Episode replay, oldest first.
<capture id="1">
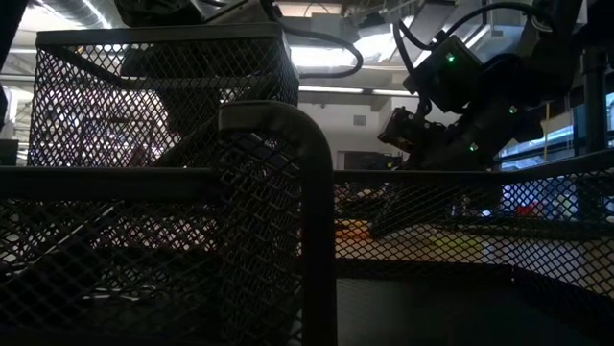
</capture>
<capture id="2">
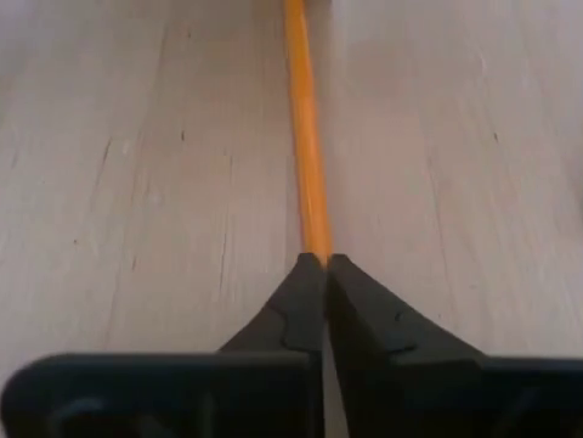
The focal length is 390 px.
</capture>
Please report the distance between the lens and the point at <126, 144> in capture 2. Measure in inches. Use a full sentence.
Looking through the camera, the point at <126, 144> in capture 2 is about 4.9 inches away.
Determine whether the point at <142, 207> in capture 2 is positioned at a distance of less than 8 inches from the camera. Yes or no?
Yes.
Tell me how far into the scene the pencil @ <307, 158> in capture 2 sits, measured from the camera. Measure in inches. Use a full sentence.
The distance from the camera to the pencil @ <307, 158> in capture 2 comes out to 4.8 inches.
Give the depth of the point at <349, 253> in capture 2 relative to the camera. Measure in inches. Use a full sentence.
The point at <349, 253> in capture 2 has a depth from the camera of 4.5 inches.
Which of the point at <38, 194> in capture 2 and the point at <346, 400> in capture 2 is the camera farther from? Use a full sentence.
Of the point at <38, 194> in capture 2 and the point at <346, 400> in capture 2, the more distant from the viewpoint is the point at <38, 194> in capture 2.
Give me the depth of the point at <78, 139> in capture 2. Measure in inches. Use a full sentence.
The depth of the point at <78, 139> in capture 2 is 4.9 inches.
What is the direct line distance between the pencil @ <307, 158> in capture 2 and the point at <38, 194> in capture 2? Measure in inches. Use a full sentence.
A string stretched from the pencil @ <307, 158> in capture 2 to the point at <38, 194> in capture 2 would measure 3.2 inches.
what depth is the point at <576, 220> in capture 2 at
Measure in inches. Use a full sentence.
The distance from the camera to the point at <576, 220> in capture 2 is 4.7 inches.
